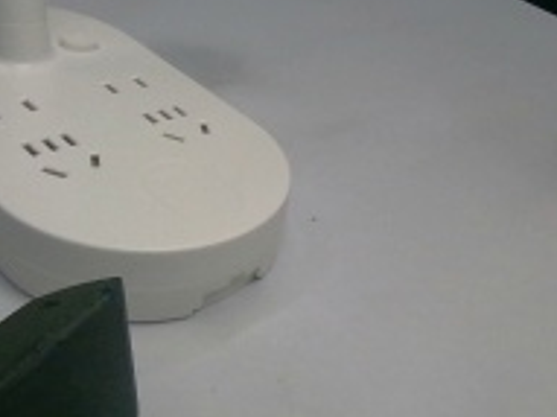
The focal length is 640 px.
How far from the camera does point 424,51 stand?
43.6 cm

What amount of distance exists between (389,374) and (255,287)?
57 millimetres

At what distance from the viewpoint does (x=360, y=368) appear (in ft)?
0.657

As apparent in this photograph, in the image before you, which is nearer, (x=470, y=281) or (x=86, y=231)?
(x=86, y=231)

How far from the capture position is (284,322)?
0.699ft

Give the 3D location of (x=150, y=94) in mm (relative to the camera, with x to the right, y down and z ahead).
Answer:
(-48, -43, 260)

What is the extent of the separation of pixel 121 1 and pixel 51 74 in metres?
0.164

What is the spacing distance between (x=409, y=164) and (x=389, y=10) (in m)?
0.221

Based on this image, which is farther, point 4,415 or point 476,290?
point 476,290

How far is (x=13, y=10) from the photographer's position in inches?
9.86

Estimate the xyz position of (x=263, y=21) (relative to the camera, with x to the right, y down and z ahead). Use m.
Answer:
(-0.007, -0.119, 0.423)

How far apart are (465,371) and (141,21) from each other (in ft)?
0.923

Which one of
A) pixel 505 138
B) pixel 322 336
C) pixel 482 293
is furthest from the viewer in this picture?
pixel 505 138

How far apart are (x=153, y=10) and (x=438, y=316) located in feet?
0.893

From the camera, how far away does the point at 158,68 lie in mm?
280

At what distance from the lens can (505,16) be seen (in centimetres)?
53.8

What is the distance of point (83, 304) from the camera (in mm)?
85

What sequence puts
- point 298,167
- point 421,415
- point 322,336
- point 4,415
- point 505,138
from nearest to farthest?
point 4,415 → point 421,415 → point 322,336 → point 298,167 → point 505,138

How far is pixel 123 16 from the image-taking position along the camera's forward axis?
1.286ft

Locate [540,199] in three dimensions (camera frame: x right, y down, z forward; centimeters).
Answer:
(13.2, -0.5, 30.3)

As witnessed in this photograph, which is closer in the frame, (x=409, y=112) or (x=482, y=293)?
(x=482, y=293)

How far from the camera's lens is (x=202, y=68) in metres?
0.355

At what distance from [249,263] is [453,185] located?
0.435 feet
